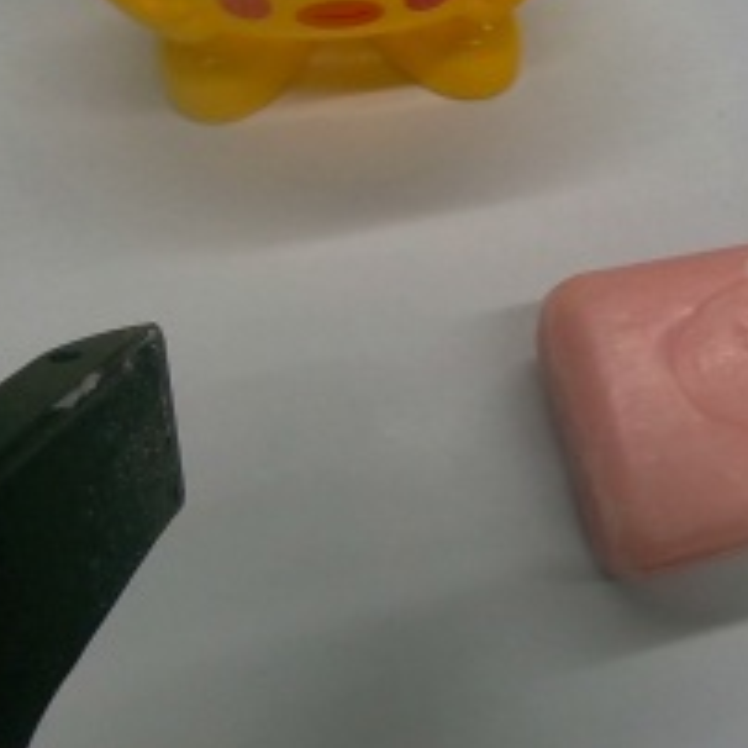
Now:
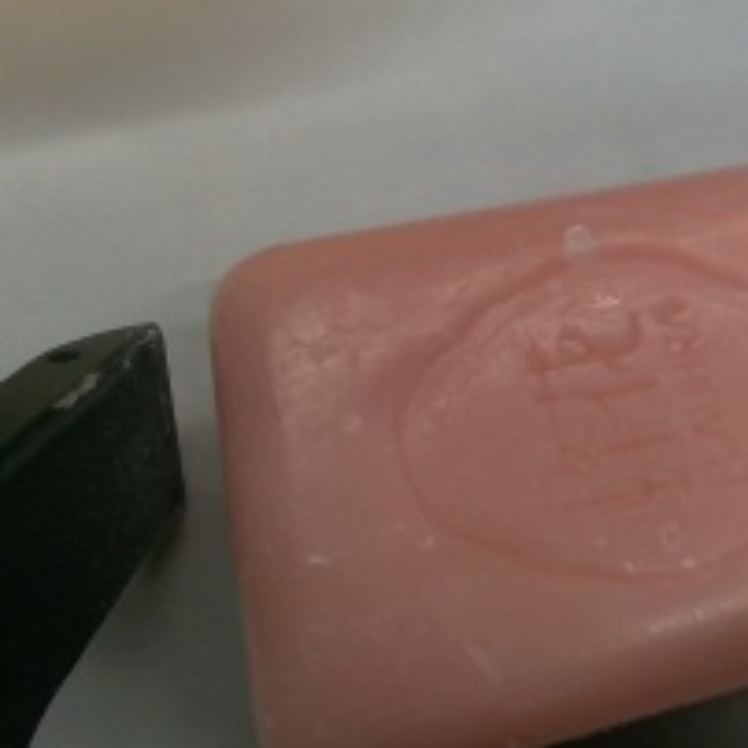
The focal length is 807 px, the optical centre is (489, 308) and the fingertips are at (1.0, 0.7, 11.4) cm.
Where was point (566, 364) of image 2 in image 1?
out of view
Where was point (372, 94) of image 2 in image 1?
[582, 194]
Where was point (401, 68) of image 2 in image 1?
[598, 178]
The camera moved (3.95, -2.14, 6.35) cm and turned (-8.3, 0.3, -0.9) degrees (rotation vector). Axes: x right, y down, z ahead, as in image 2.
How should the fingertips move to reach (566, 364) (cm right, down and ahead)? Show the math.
Match in image 1: out of view, so can't triangulate
Depth by eye ≈ 7.9 cm
Right of the camera = (x - centre x) · depth / focal length = (566 - 489) · 7.9 / 807 = 0.8 cm
Down from the camera = (y - centre y) · depth / focal length = (364 - 308) · 7.9 / 807 = 0.5 cm
Offset = (right, down, depth) - fingertips = (0.8, 0.5, 7.9) - (1.0, 0.7, 11.4) = (-0.2, -0.2, -3.5) cm
Is that point where the fingertips would close? maybe
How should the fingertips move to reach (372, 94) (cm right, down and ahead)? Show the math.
Match in image 1: (582, 194)
Lens distortion: small
Without the rotation = (582, 194) rotated by (8.3, -0.3, 0.9) degrees = (583, 73)
Shift in x = 583 - 372 = 211 px
Pixels from centre = 583 - 489 = 94 px
Depth = (focal length · move right - pixels from centre · move ahead) / shift = (807 · 3.95 - 94 · 6.35) / 211 = (3187.65 - 596.9) / 211 = 2590.75 / 211 = 12.3 cm
Right of the camera = (x - centre x) · depth / focal length = (372 - 489) · 12.3 / 807 = -1.8 cm
Down from the camera = (y - centre y) · depth / focal length = (94 - 308) · 12.3 / 807 = -3.3 cm
Offset = (right, down, depth) - fingertips = (-1.8, -3.3, 12.3) - (1.0, 0.7, 11.4) = (-2.8, -4.0, 0.9) cm
Is that point where the fingertips would close? no
